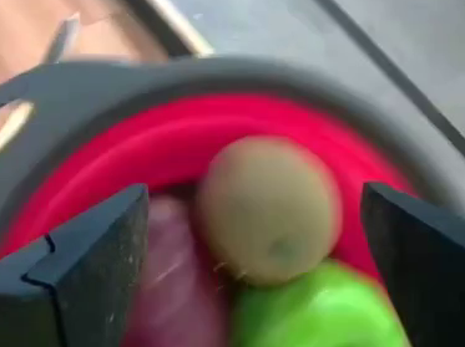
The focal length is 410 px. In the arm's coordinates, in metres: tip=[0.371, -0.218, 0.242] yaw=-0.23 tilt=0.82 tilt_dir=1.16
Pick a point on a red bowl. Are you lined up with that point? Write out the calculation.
Red bowl: at (141, 151)
Where the gripper would land if lowered vertically: (235, 231)
Offset right in the image ≈ -0.036 m
Offset up in the image ≈ 0.034 m
Image right, in the arm's axes = (cos(yaw), sin(yaw)) = (cos(-0.23), sin(-0.23)) = (0.974, -0.228)
Image up, in the arm's axes = (-sin(yaw), cos(yaw)) = (0.228, 0.974)
Move = offset right × image right + offset up × image up = -0.036 × (0.974, -0.228) + 0.034 × (0.228, 0.974) = (-0.027, 0.041) m
New position = tip + move = (0.371, -0.218) + (-0.027, 0.041) = (0.344, -0.177) m
Distance to move = √((-0.027)² + 0.041²) = 0.049 m
Lined up (within 0.02 m)? 0.049 ≥ 0.02, so no
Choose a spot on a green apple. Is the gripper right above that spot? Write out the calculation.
Green apple: at (322, 319)
Where the gripper would land if lowered vertically: (235, 231)
Offset right in the image ≈ 0.033 m
Offset up in the image ≈ -0.028 m
Image right, in the arm's axes = (cos(yaw), sin(yaw)) = (cos(-0.23), sin(-0.23)) = (0.974, -0.228)
Image up, in the arm's axes = (-sin(yaw), cos(yaw)) = (0.228, 0.974)
Move = offset right × image right + offset up × image up = 0.033 × (0.974, -0.228) + (-0.028) × (0.228, 0.974) = (0.026, -0.035) m
New position = tip + move = (0.371, -0.218) + (0.026, -0.035) = (0.397, -0.253) m
Distance to move = √(0.026² + (-0.035)²) = 0.044 m
Lined up (within 0.02 m)? 0.044 ≥ 0.02, so no
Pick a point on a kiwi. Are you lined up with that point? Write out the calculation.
Kiwi: at (268, 209)
Where the gripper would land if lowered vertically: (235, 231)
Offset right in the image ≈ 0.010 m
Offset up in the image ≈ 0.006 m
Image right, in the arm's axes = (cos(yaw), sin(yaw)) = (cos(-0.23), sin(-0.23)) = (0.974, -0.228)
Image up, in the arm's axes = (-sin(yaw), cos(yaw)) = (0.228, 0.974)
Move = offset right × image right + offset up × image up = 0.010 × (0.974, -0.228) + 0.006 × (0.228, 0.974) = (0.011, 0.004) m
New position = tip + move = (0.371, -0.218) + (0.011, 0.004) = (0.382, -0.214) m
Distance to move = √(0.011² + 0.004²) = 0.012 m
Lined up (within 0.02 m)? 0.012 < 0.02, so yes
